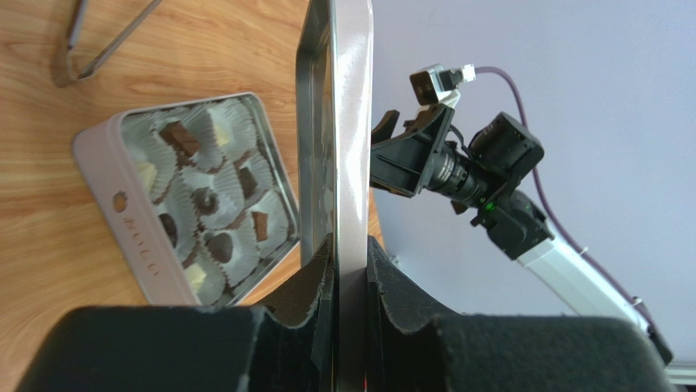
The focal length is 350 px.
Of the wooden table near <49, 270> and the lid near <348, 123>, is the latter farther from the camera?
nope
Given the surface at <319, 262> and the tin near <106, 213>, return the one closer to the camera.
the surface at <319, 262>
Checking: how far is the surface at <517, 289> from my camera right now, in millimeters? No need to be exact.
824 mm
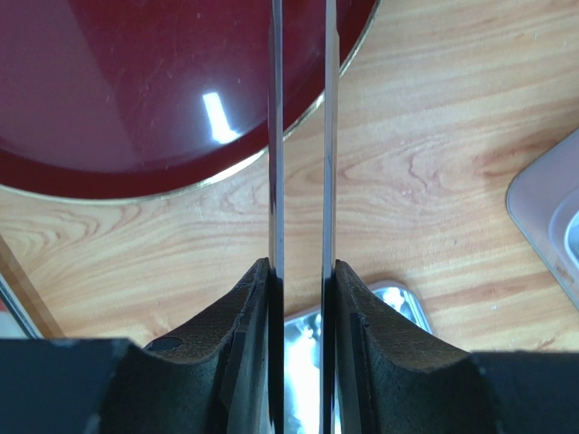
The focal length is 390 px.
Of the red plate near <49, 90> and the surface at <318, 321>, is the latter farther from the camera?
yep
Given the surface at <160, 348> and the surface at <438, 334>, return the one closer to the camera.
the surface at <160, 348>
Checking: how far is the surface at <488, 405> from my camera right now, in millimeters? No need to be exact.
31 mm
